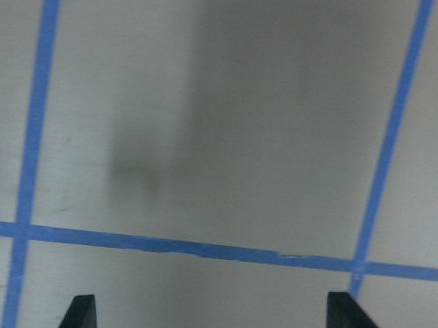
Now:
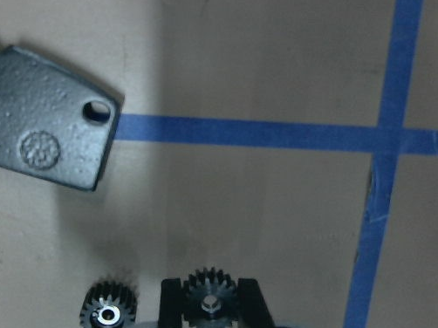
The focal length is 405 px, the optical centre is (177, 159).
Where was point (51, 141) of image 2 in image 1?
out of view
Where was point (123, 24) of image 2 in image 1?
out of view
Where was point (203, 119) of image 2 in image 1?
out of view
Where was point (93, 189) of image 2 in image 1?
out of view
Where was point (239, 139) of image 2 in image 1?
out of view
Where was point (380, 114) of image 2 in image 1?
[20, 215]
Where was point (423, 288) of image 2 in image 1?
[57, 323]
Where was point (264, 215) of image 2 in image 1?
out of view
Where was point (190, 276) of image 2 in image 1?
out of view
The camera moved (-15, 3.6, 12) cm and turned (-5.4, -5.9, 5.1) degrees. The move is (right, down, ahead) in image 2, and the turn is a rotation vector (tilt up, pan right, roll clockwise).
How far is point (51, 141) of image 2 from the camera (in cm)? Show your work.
In image 1: out of view, so can't triangulate
Depth ≈ 14.1 cm
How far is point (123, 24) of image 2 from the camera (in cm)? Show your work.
In image 1: out of view, so can't triangulate
Depth ≈ 14.2 cm
